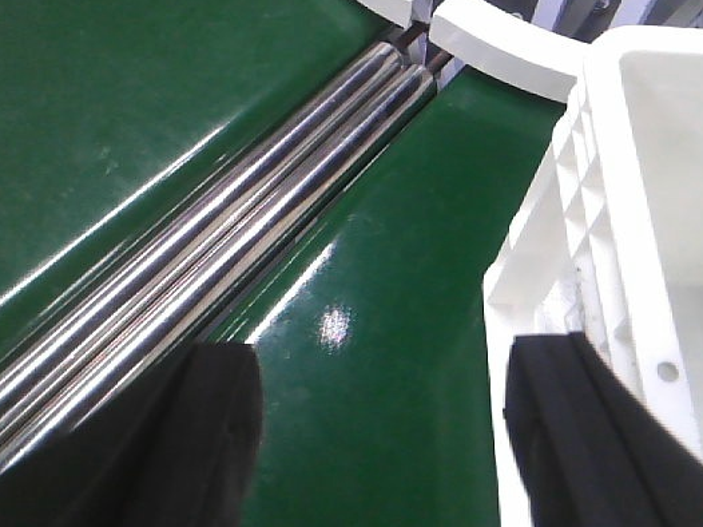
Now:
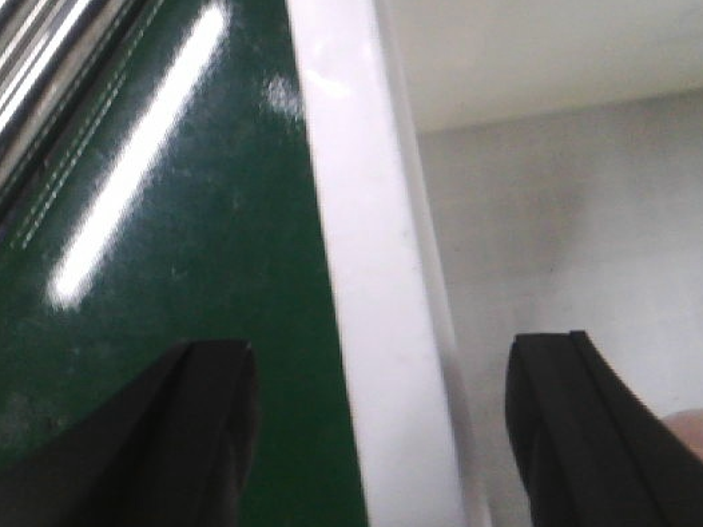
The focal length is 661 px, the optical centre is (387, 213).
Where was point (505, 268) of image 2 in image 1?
hidden
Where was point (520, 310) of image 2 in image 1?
hidden
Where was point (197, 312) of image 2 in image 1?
[374, 380]
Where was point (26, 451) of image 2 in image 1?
hidden
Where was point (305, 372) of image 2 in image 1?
[450, 442]
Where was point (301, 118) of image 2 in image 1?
[465, 259]
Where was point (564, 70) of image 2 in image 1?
[670, 245]
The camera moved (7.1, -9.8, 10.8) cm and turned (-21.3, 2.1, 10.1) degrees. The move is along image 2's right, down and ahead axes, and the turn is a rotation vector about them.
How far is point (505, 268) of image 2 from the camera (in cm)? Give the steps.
In image 1: hidden, so can't triangulate
Estimated depth ~ 32.1 cm
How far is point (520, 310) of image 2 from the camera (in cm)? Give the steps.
In image 1: hidden, so can't triangulate
Estimated depth ~ 31.8 cm
